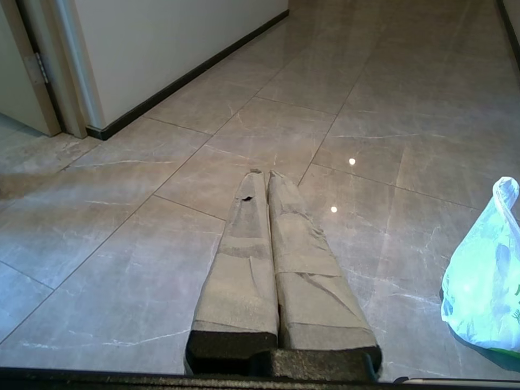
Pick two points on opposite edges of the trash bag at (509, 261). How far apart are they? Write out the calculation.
True span ≈ 36.4 cm
Edge pixels: (509, 177), (509, 354)
Span in the image = 354 - 177 = 177 px
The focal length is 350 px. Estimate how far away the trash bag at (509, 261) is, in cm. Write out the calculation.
Depth = focal length * true span / span in the image = 350 * 36.4 / 177 = 72.0 cm
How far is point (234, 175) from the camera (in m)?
1.240
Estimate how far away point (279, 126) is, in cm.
150.4
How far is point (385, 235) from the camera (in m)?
1.033
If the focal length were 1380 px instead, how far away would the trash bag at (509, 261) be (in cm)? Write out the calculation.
Depth = focal length * true span / span in the image = 1380 * 36.4 / 177 = 283.8 cm
